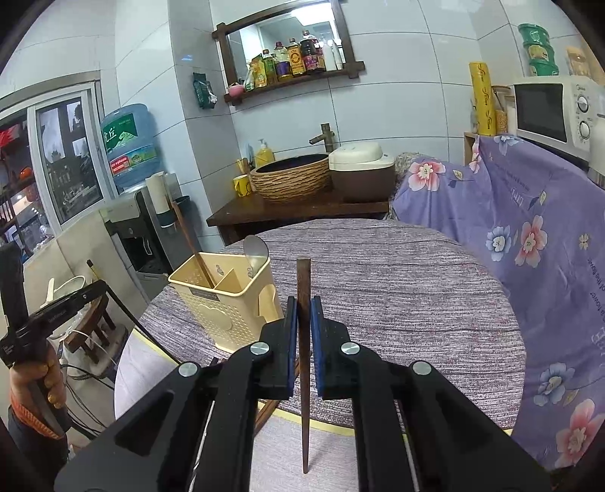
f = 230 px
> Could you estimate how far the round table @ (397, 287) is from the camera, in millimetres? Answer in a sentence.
From the viewpoint of this photo, the round table @ (397, 287) is 395mm away.
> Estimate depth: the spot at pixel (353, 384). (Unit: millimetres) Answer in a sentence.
The estimated depth of the spot at pixel (353, 384) from the camera is 62mm.
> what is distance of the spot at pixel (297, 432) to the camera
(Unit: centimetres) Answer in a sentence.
The z-distance from the camera to the spot at pixel (297, 432) is 21.3cm.
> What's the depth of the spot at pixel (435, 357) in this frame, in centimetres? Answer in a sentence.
The distance between the lens and the spot at pixel (435, 357) is 25.2cm.
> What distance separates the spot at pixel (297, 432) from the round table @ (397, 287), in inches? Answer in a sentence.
The direct distance between the spot at pixel (297, 432) and the round table @ (397, 287) works out to 11.6in.
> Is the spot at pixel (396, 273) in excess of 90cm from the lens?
no
